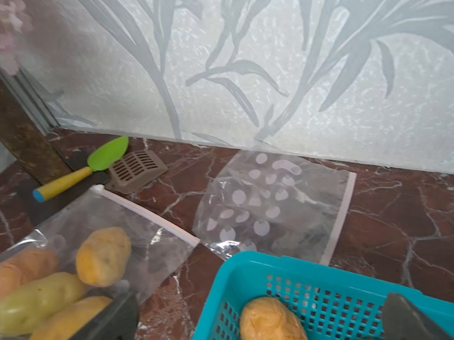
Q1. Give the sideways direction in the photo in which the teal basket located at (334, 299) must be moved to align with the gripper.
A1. Left

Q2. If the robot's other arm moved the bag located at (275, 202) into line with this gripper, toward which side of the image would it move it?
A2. Left

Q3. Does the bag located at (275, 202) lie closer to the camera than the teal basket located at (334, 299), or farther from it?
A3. Farther

